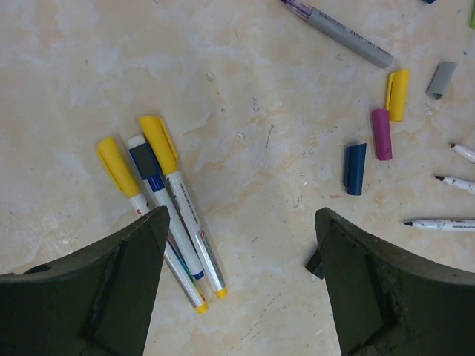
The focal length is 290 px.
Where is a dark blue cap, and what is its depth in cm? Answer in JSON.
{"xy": [355, 153], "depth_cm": 22.7}
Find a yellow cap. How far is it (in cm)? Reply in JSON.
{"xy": [109, 153], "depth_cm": 18.9}
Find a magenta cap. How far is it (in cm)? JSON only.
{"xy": [381, 129], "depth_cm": 23.1}
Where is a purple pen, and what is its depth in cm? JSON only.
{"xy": [319, 20], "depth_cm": 21.3}
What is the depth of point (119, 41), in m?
0.195
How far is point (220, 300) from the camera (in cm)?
22.3
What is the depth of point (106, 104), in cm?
19.6
